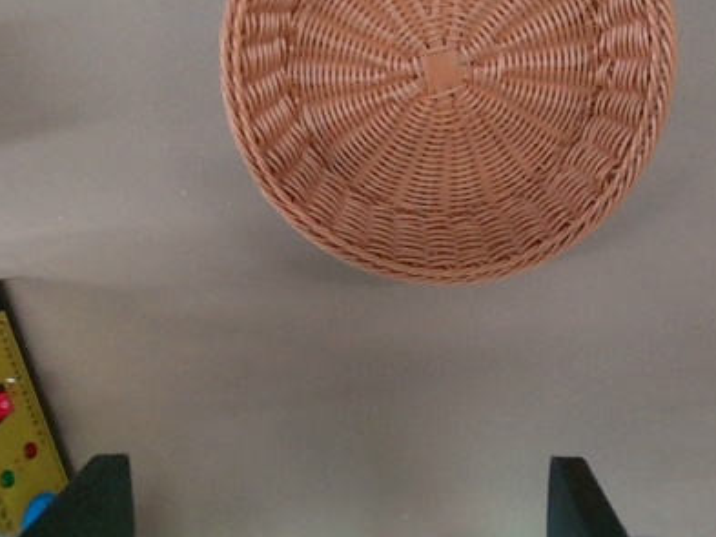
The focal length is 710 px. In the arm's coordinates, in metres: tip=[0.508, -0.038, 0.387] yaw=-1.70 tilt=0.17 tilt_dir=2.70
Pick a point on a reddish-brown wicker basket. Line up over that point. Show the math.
Reddish-brown wicker basket: pixel (452, 39)
Where the gripper would land: (404, 148)
Offset right in the image: about 0.034 m
Offset up in the image: about 0.077 m
Image right, in the arm's axes = (cos(yaw), sin(yaw)) = (cos(-1.70), sin(-1.70)) = (-0.129, -0.992)
Image up, in the arm's axes = (-sin(yaw), cos(yaw)) = (0.992, -0.129)
Move = offset right * image right + offset up * image up = 0.034 * (-0.129, -0.992) + 0.077 * (0.992, -0.129) = (0.072, -0.044) m
New position = tip + move = (0.508, -0.038) + (0.072, -0.044) = (0.580, -0.082) m
Distance to move = sqrt(0.072^2 + (-0.044)^2) = 0.084 m
Lined up already (within 0.02 m)? 0.084 >= 0.02, so no
